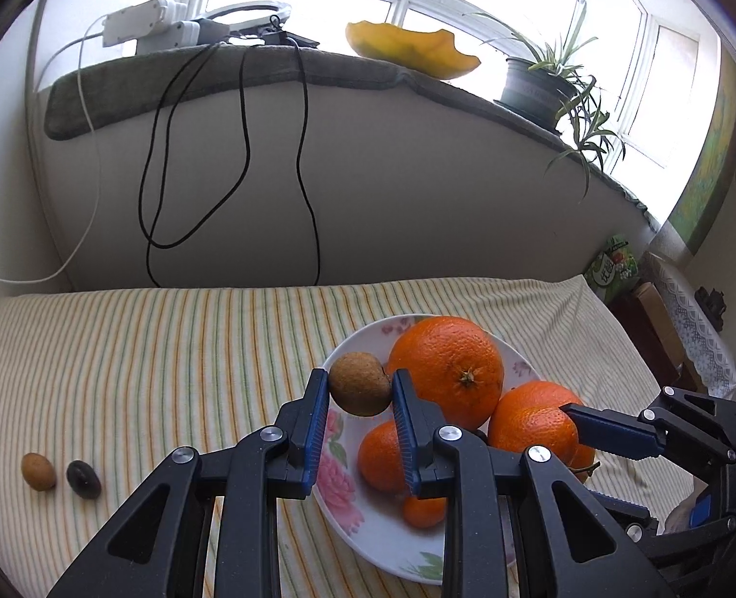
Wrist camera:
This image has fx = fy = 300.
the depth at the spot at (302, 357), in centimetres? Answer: Somewhere near 19.7 centimetres.
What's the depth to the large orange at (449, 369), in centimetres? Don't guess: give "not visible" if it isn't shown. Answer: Roughly 14.4 centimetres from the viewpoint.
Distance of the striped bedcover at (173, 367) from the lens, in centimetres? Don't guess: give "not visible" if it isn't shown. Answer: Looks like 16.1 centimetres.
